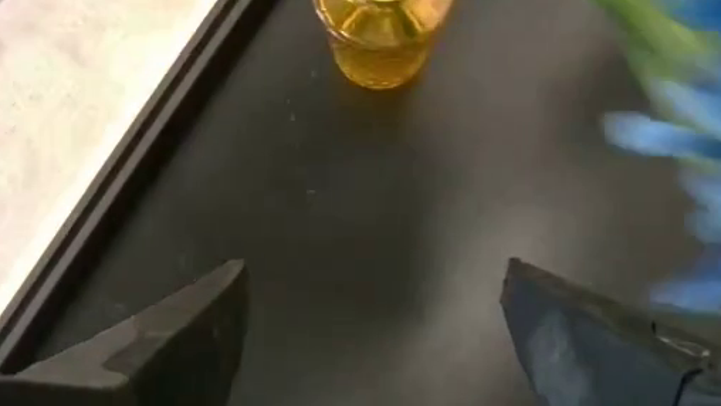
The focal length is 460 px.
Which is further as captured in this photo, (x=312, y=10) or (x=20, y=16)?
(x=20, y=16)

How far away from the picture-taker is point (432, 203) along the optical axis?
298 mm

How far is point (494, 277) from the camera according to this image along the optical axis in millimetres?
292

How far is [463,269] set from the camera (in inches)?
11.55

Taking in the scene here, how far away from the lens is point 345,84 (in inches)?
12.12

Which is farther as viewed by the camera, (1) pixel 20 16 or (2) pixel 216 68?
(1) pixel 20 16

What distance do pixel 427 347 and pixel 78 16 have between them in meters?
1.35

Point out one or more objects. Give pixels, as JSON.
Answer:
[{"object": "yellow glass vase", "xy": [383, 12]}]

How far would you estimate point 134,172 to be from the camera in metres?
0.30

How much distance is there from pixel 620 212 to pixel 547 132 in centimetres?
6.7

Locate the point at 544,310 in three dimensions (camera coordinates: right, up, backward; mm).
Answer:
(36, -21, -91)

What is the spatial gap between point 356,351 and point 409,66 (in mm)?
178

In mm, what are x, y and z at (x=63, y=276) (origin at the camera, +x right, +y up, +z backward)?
(-196, -48, -291)

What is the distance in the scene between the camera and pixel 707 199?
29.4 cm

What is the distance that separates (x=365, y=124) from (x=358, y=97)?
0.063 ft

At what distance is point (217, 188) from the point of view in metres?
0.30

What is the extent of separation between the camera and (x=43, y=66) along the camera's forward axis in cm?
118.5

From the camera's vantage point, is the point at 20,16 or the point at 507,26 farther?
the point at 20,16
